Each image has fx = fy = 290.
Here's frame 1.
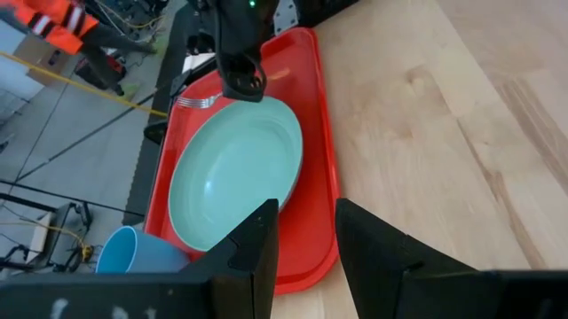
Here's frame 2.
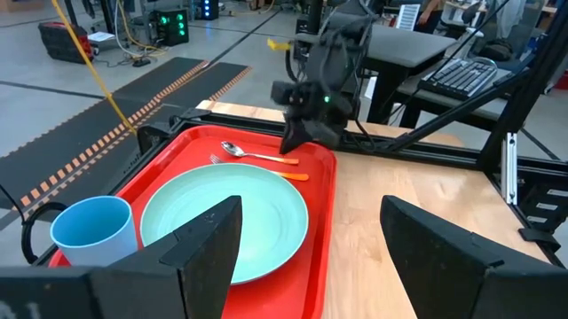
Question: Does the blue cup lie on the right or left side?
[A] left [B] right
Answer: [A]

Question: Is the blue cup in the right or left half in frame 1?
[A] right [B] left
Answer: [B]

